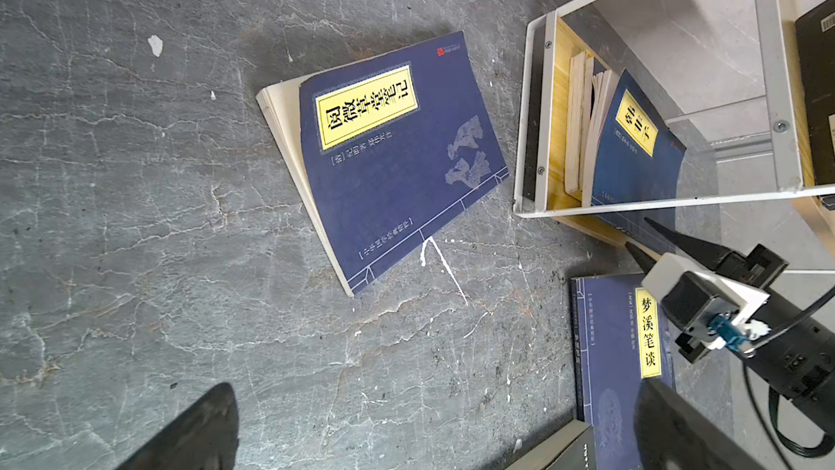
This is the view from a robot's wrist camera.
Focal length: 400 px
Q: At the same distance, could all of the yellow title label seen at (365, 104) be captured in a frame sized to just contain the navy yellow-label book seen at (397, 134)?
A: yes
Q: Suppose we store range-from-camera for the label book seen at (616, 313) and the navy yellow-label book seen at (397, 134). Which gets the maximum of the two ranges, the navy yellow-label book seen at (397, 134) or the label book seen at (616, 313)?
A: the label book
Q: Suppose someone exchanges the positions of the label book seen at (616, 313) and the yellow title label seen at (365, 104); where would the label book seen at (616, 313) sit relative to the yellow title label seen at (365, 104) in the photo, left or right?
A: left
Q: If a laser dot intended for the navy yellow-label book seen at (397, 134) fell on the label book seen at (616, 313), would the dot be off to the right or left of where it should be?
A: right
